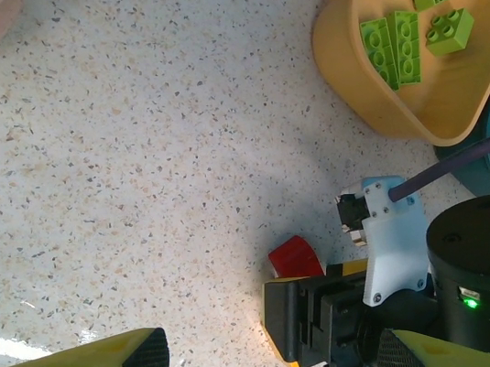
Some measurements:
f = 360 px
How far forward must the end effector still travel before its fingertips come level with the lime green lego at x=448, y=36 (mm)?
Close to 314 mm.
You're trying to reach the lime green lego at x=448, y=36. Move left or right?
Confirmed: right.
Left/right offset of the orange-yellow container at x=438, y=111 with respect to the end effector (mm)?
It comes to 160 mm right.
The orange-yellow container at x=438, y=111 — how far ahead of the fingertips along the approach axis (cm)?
29.3 cm ahead.
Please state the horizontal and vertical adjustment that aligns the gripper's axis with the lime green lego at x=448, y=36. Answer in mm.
The gripper should go 165 mm right and 73 mm up.
